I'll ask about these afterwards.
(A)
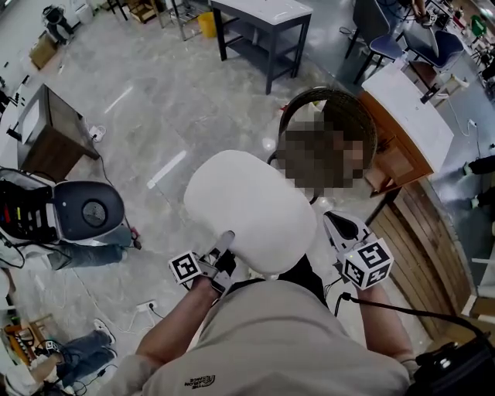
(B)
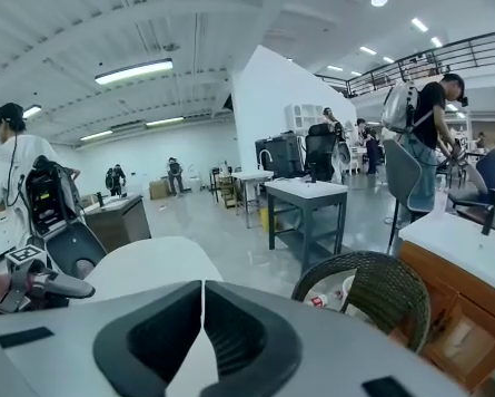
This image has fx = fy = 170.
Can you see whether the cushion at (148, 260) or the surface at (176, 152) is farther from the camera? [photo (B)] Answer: The surface at (176, 152) is further away.
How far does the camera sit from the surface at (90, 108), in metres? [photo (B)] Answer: The depth is 2.6 meters.
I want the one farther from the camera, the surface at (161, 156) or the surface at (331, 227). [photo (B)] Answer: The surface at (161, 156), it's more distant.
